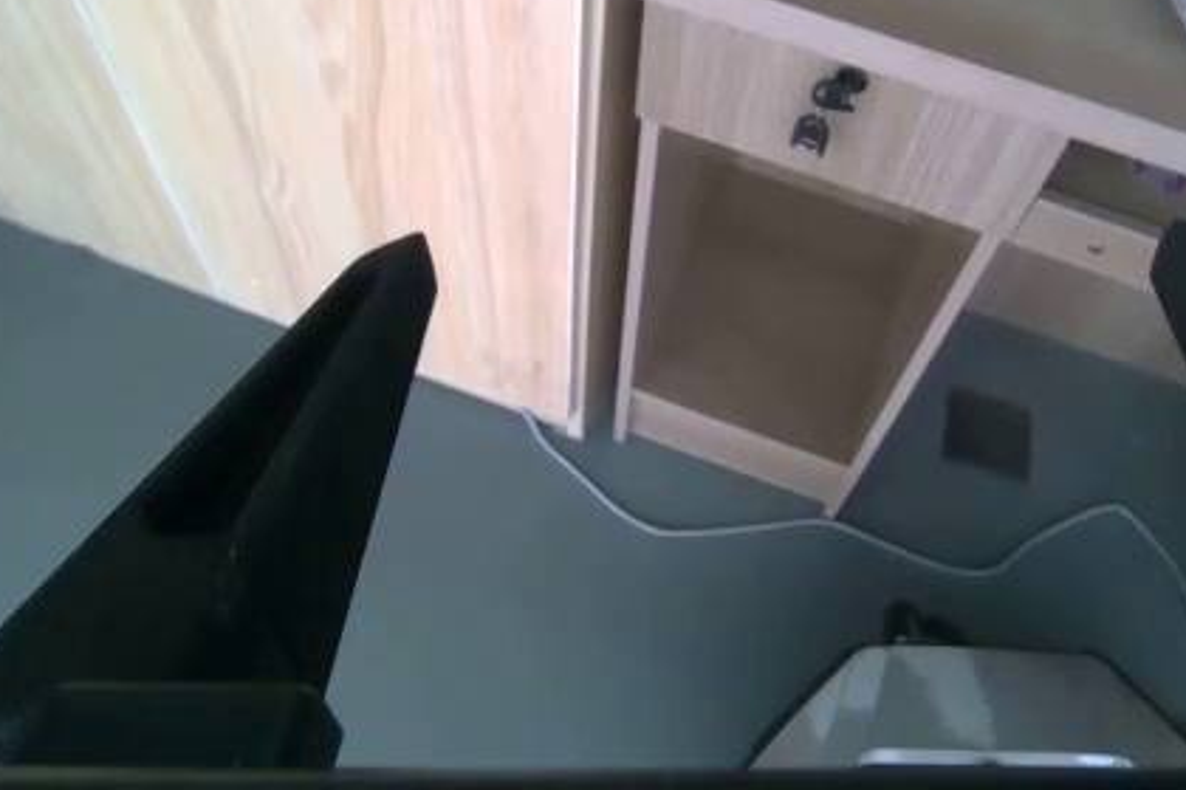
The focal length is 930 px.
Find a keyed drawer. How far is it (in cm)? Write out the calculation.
Location: (732, 83)
Edges: (643, 59), (1008, 179)
Size in pixels = √((1008 − 643)² + (179 − 59)²) = 384 px
Real size ≈ 26.1 cm
Distance from the camera = focal length × real size / size in pixels = 930 × 26.1 / 384 = 63.2 cm
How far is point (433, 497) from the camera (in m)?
1.048
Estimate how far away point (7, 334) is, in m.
1.094
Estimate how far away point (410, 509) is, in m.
1.041
